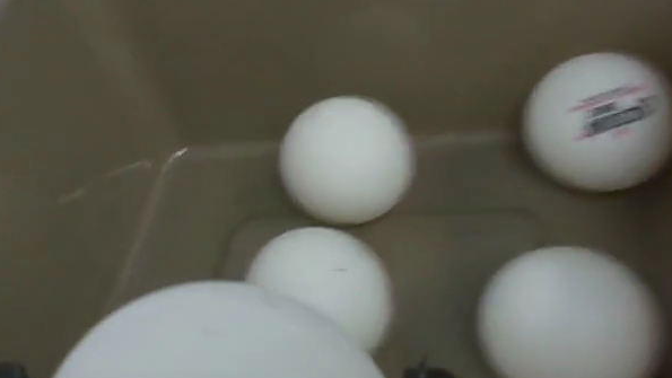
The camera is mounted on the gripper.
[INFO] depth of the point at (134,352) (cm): 10.3
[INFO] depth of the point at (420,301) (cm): 31.2
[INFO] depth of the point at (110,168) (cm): 34.5
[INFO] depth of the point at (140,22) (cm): 33.9
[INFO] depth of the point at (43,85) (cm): 30.8
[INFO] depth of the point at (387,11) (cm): 32.3
